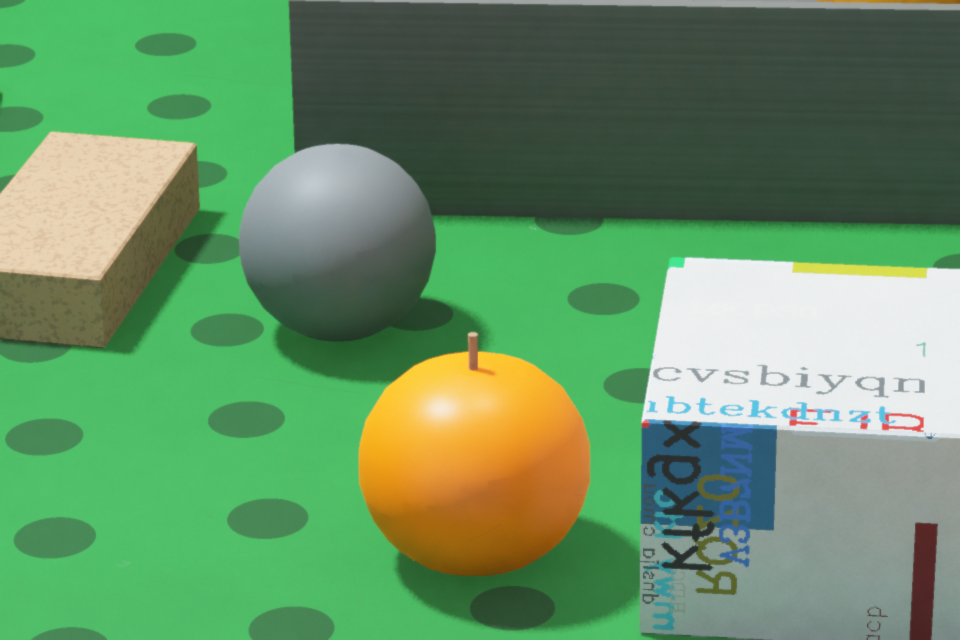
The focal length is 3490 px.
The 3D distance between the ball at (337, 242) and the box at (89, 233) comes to 94 millimeters.
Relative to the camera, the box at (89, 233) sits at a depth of 1084 millimeters.
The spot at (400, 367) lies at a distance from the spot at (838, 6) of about 187 millimeters.
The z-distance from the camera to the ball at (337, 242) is 1033 millimeters.
